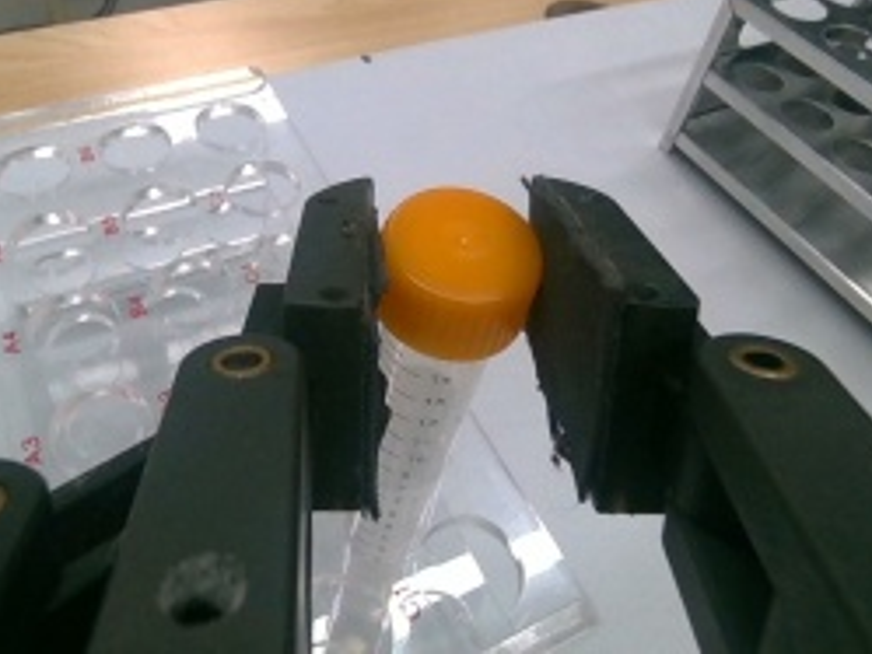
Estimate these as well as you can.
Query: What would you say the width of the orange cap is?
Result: 0.7 inches.
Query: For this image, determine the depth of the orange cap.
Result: 3.4 inches.
